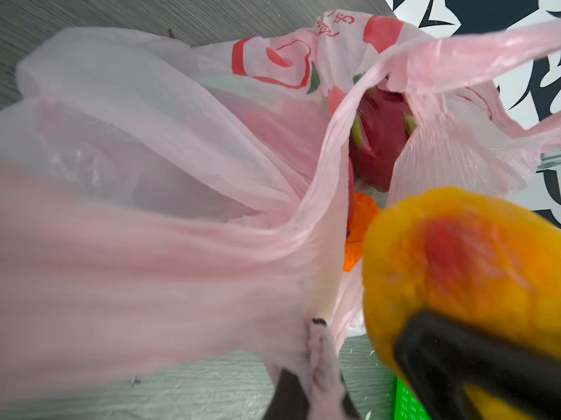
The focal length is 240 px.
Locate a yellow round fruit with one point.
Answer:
[472, 261]

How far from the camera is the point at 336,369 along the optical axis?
0.071m

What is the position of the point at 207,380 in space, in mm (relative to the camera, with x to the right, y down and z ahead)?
(-51, 114, 178)

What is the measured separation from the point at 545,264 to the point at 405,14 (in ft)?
1.932

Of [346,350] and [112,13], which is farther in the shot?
[346,350]

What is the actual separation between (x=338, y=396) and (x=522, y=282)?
0.171 feet

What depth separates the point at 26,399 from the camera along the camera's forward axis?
136mm

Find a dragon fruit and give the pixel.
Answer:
(381, 146)

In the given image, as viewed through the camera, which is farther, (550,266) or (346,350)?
(346,350)

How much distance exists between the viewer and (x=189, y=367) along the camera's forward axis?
0.173m

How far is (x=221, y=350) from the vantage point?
0.571ft

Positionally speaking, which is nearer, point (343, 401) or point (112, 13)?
point (343, 401)

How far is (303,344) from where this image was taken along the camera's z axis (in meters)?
0.090

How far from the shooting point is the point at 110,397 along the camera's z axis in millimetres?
151

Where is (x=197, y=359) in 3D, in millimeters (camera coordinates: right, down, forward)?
(-56, 96, 172)

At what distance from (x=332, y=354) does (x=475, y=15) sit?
64.8 cm

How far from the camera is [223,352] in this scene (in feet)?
0.578

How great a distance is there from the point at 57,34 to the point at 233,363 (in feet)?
0.767

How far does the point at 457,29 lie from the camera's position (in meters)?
0.445
